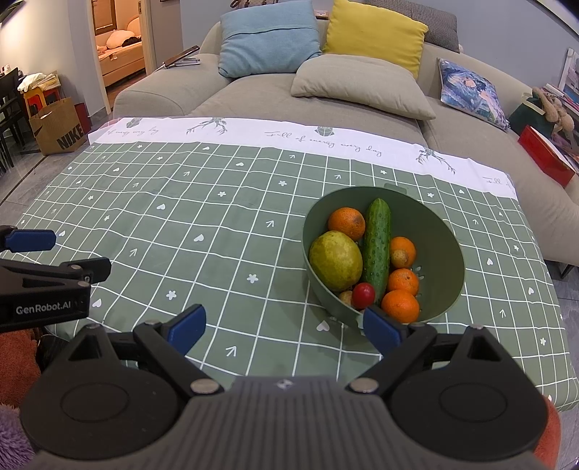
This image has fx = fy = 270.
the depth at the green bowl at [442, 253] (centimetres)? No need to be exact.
31 centimetres.

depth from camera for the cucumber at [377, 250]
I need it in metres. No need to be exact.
0.31 metres.

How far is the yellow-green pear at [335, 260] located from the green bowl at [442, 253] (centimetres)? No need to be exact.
15 centimetres.

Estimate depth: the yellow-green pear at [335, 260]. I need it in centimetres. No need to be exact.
29 centimetres.

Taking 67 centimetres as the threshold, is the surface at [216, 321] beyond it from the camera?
No.

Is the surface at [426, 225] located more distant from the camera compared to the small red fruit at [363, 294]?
Yes.

